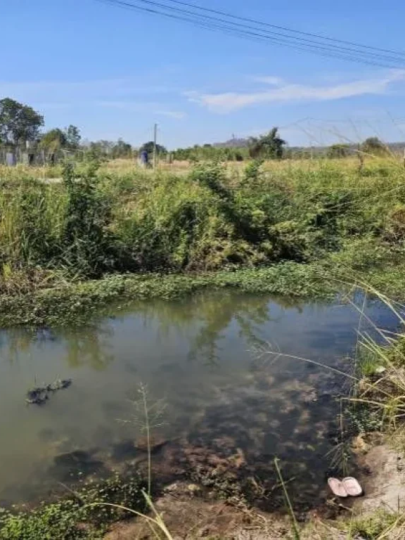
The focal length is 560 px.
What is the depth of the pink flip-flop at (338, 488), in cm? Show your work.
Edges: (332, 477), (341, 497)
True size ≈ 13.1 cm
Apparent size = √((341 - 332)² + (497 - 477)²) = 22 px
Distance from the camera = focal length × true size / apparent size = 560 × 13.1 / 22 = 333.5 cm
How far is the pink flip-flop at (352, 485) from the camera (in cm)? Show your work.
Edges: (348, 476), (356, 497)
True size ≈ 12.9 cm
Apparent size = √((356 - 348)² + (497 - 476)²) = 22 px
Distance from the camera = focal length × true size / apparent size = 560 × 12.9 / 22 = 328.4 cm
